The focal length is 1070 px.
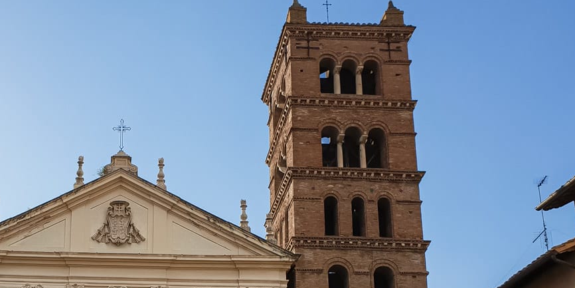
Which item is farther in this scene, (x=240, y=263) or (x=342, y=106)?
(x=342, y=106)

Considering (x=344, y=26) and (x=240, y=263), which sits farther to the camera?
(x=344, y=26)

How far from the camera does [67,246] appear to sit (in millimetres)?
31986

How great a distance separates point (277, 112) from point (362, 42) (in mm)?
4745

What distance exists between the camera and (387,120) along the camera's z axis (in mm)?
39325

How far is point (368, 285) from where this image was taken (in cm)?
3630

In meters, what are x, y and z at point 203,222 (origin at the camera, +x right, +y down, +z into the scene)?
(-2.55, 2.38, 32.44)

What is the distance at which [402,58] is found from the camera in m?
40.7

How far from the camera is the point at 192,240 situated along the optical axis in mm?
32526

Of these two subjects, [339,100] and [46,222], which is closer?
[46,222]

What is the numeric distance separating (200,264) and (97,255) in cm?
310

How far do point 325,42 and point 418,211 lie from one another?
7.56 meters

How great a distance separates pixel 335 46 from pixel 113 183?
11.7 m

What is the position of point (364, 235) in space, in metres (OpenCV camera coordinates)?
(2.71, 3.19, 37.49)

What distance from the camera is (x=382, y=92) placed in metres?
39.8

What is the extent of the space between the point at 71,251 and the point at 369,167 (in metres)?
12.8

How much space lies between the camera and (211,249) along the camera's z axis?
1278 inches

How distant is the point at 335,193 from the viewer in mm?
37828

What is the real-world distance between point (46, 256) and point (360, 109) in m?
13.3

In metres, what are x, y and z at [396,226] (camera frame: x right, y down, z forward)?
(3.79, 2.87, 37.35)

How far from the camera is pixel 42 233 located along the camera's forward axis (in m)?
32.1
